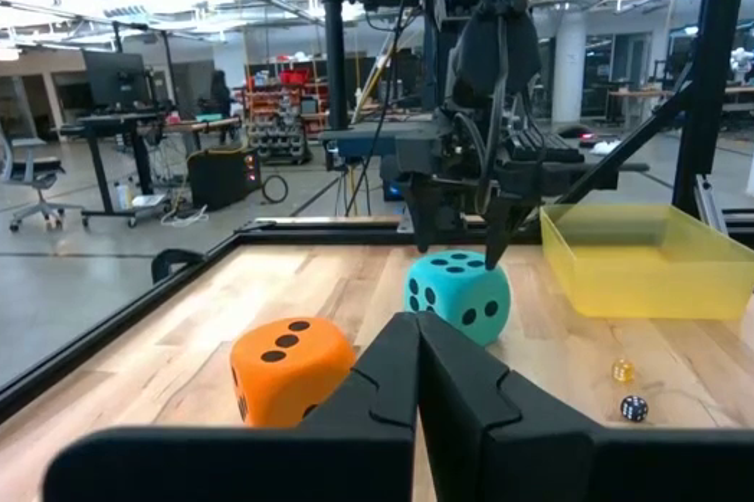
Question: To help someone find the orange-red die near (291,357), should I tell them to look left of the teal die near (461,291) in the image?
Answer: yes

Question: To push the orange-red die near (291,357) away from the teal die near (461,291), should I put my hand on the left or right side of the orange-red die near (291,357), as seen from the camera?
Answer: right

